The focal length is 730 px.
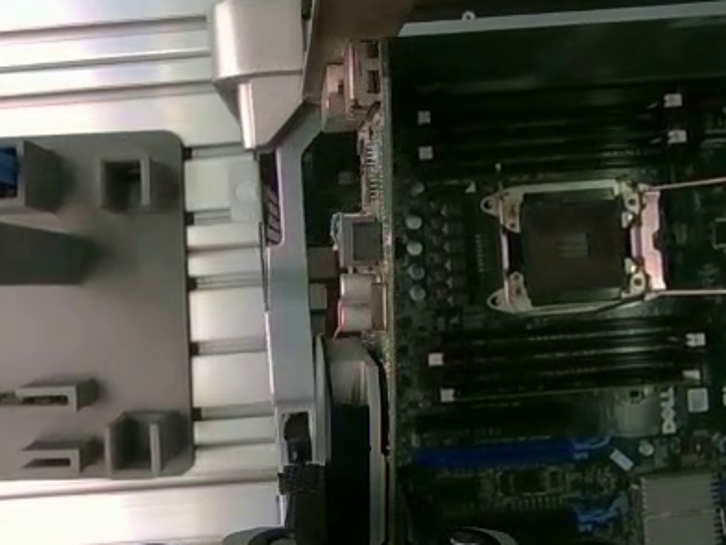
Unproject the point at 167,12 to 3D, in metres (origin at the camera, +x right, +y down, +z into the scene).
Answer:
(-0.120, -0.160, 0.441)

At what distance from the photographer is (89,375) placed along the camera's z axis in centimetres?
43.4

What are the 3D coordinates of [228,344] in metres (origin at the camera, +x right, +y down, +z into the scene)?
(-0.082, 0.044, 0.441)

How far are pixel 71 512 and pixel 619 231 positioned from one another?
1.211ft

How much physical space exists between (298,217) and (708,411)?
11.29 inches

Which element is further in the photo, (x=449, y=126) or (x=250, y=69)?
(x=449, y=126)

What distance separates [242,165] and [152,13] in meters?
0.109

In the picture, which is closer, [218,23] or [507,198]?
[218,23]

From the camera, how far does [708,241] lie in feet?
1.410

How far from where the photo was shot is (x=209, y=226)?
17.36 inches

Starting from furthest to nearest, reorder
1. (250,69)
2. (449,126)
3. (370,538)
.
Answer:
(449,126) → (250,69) → (370,538)

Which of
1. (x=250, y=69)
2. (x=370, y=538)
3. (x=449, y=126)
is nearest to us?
(x=370, y=538)

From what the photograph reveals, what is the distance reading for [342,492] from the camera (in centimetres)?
14.4

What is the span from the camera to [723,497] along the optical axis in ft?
1.407

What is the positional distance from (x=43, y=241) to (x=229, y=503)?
0.190 metres

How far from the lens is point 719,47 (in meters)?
0.343

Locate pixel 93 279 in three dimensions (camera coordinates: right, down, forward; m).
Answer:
(-0.163, 0.004, 0.434)

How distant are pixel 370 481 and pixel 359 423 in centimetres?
1.1

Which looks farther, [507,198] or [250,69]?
[507,198]

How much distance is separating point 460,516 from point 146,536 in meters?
0.190

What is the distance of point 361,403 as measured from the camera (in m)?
0.147

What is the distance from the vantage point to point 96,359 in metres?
0.434

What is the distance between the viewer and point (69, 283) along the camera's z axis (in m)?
0.420
